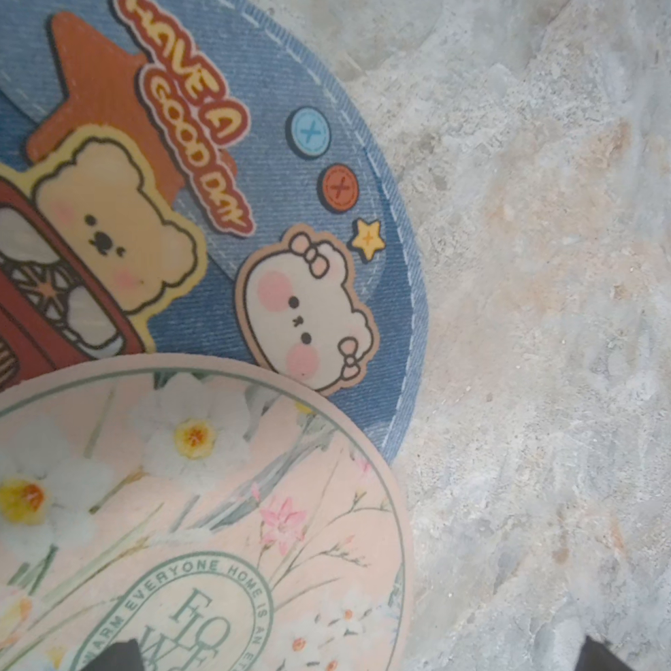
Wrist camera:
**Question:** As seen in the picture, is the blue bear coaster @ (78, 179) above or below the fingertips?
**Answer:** above

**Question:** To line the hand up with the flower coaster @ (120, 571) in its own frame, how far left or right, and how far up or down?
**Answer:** 7.4 centimeters left; 2.0 centimeters down

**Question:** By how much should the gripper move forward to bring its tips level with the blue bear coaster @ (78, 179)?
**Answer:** 6.6 centimeters

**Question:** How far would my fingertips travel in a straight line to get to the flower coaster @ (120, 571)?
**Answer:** 8.5 centimeters

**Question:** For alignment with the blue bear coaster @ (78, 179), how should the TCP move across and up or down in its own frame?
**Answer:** 7.4 centimeters left; 8.0 centimeters up

